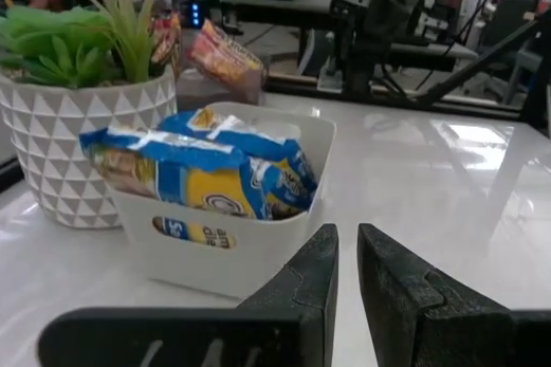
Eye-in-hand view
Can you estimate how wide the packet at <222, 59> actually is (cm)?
About 12.3 centimeters, judging by the image.
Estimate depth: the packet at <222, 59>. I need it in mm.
That's 536 millimeters.
